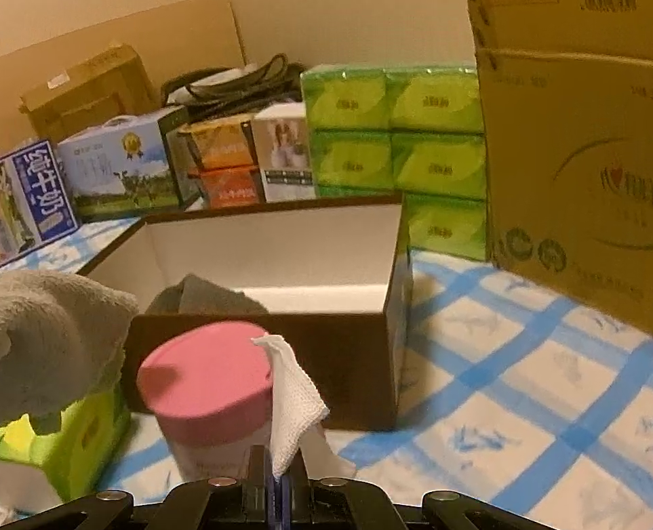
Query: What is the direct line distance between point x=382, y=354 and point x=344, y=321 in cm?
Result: 3.9
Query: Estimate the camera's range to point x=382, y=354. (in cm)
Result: 36.6
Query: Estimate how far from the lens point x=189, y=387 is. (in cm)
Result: 28.1
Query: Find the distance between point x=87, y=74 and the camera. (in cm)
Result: 147.0
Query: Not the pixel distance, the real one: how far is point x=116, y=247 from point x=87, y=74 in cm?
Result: 120.6
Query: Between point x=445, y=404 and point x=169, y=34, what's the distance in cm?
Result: 181.2
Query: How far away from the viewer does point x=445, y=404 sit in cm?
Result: 42.3
